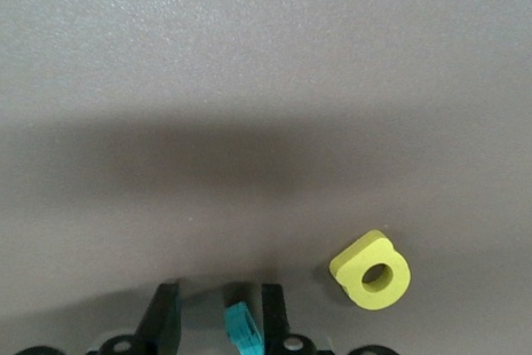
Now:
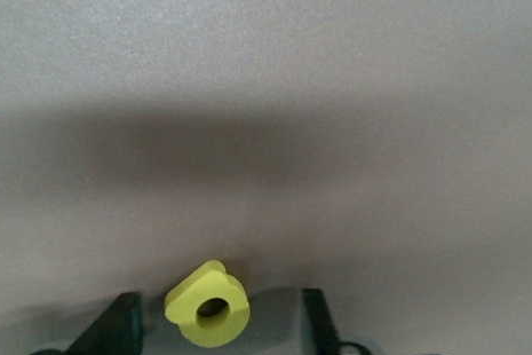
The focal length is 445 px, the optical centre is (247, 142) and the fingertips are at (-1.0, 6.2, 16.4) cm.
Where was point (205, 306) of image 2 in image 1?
[370, 271]
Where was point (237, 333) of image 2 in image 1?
[397, 298]
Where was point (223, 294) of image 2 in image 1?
[387, 261]
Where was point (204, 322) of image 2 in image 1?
[366, 286]
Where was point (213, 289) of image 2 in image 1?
[379, 255]
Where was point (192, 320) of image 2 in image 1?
[359, 283]
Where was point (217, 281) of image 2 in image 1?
[384, 248]
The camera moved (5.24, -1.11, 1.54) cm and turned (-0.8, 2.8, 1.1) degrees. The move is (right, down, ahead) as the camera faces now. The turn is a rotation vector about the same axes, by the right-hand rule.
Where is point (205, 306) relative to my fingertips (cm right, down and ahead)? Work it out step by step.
In image 1: (370, 271)
Lens distortion: small
Corrected for the turn = (370, 271) rotated by (0.8, -2.8, -1.1) degrees = (349, 261)
Shift in x = 349 - 205 = 144 px
Pixels from centre = 349 - 247 = 102 px
Depth = (focal length · move right - pixels from centre · move ahead) / shift = (445 · 5.24 - 102 · 1.54) / 144 = (2331.8 - 157.08) / 144 = 2174.72 / 144 = 15.1 cm
Right of the camera = (x - centre x) · depth / focal length = (205 - 247) · 15.1 / 445 = -1.4 cm
Down from the camera = (y - centre y) · depth / focal length = (306 - 142) · 15.1 / 445 = 5.6 cm
From the fingertips = (right, down, depth) - fingertips = (-1.4, 5.6, 15.1) - (-1.0, 6.2, 16.4) = (-0.4, -0.6, -1.3) cm
Would closing now pinch that exact spot? yes
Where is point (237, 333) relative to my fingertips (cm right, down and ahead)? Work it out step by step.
In image 1: (397, 298)
Lens distortion: small
Corrected for the turn = (397, 298) rotated by (0.8, -2.8, -1.1) degrees = (375, 286)
Shift in x = 375 - 237 = 138 px
Pixels from centre = 375 - 247 = 128 px
Depth = (focal length · move right - pixels from centre · move ahead) / shift = (445 · 5.24 - 128 · 1.54) / 138 = (2331.8 - 197.12) / 138 = 2134.68 / 138 = 15.5 cm
Right of the camera = (x - centre x) · depth / focal length = (237 - 247) · 15.5 / 445 = -0.3 cm
Down from the camera = (y - centre y) · depth / focal length = (333 - 142) · 15.5 / 445 = 6.7 cm
From the fingertips = (right, down, depth) - fingertips = (-0.3, 6.7, 15.5) - (-1.0, 6.2, 16.4) = (0.7, 0.5, -0.9) cm
Would closing now pinch that exact spot? yes
